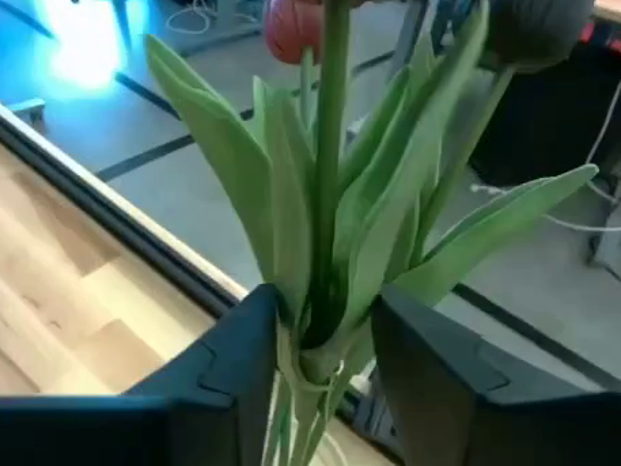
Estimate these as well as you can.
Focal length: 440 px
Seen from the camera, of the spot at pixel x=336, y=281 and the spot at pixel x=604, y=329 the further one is the spot at pixel x=604, y=329.
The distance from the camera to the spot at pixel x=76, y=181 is 451mm.
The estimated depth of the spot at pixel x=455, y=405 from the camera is 67mm.
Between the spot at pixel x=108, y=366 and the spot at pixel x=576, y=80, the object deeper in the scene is the spot at pixel x=576, y=80.
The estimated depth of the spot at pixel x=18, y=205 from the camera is 423mm.
